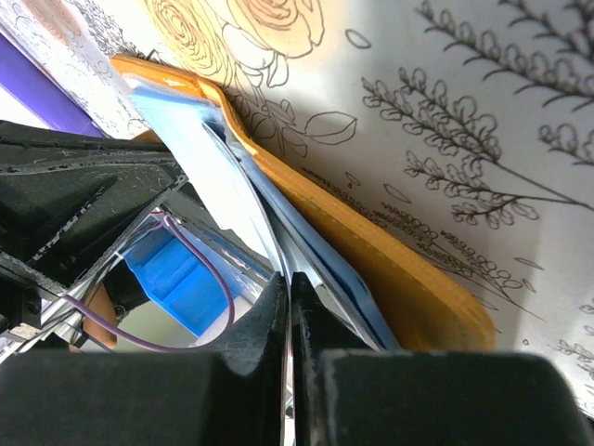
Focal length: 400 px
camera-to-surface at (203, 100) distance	4.8 in
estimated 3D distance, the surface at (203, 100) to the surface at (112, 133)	9.8 in
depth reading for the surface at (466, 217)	3.1 in
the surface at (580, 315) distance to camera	3.0 in
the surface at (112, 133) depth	13.1 in
